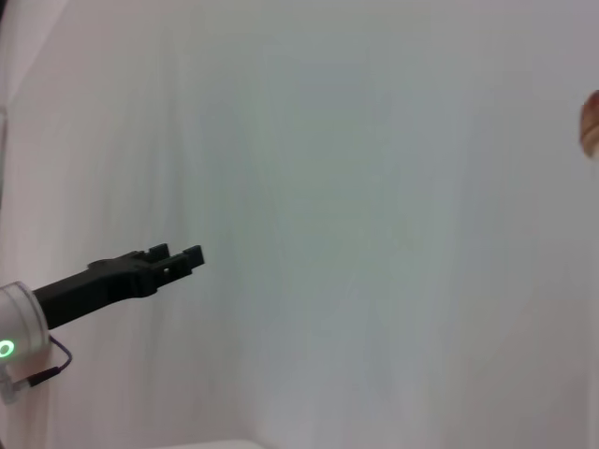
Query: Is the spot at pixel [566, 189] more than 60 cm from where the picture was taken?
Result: No
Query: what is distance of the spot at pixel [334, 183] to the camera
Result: 56.9 cm
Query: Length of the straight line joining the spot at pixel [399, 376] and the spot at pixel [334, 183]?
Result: 19.5 cm
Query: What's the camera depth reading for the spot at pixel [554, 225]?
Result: 41.9 cm
